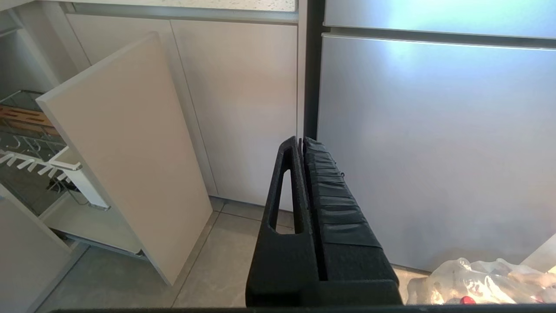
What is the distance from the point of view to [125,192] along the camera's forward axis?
609mm

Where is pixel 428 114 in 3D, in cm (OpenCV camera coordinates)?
(29.6, -8.8, 54.7)

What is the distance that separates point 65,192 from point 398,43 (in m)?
1.122

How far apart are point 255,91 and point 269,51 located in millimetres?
116

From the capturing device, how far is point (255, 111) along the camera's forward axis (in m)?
0.761

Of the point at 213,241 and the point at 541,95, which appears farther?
the point at 213,241

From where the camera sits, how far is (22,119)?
0.705m

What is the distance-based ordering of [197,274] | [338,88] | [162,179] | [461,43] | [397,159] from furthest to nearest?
[197,274], [162,179], [397,159], [338,88], [461,43]

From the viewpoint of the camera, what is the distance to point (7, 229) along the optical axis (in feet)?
2.381

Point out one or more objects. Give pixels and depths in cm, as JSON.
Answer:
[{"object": "plastic bag", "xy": [481, 282], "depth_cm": 72.4}]

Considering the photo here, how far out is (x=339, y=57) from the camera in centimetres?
52.7

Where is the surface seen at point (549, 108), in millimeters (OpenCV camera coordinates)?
(475, -89, 477)

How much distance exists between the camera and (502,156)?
1.838 ft

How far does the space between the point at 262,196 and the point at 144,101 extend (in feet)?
1.711

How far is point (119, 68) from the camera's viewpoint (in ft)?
1.780

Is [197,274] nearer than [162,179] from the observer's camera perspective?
No

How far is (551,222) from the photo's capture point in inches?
24.87

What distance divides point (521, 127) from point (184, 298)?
3.262 ft
